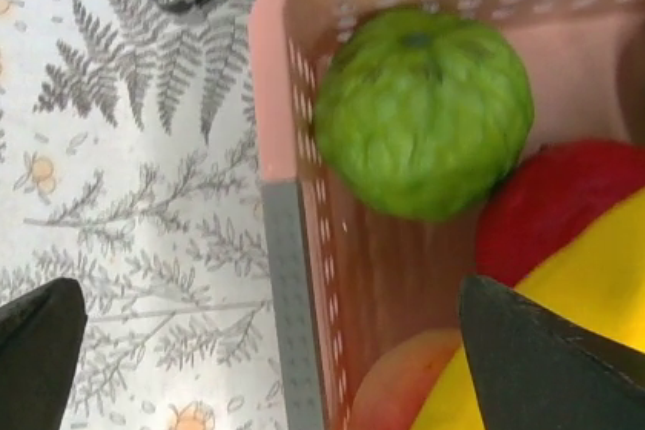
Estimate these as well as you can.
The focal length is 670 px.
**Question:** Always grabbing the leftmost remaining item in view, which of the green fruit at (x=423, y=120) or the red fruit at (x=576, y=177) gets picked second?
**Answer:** the red fruit

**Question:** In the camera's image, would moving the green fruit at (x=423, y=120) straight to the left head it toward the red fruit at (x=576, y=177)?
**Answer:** no

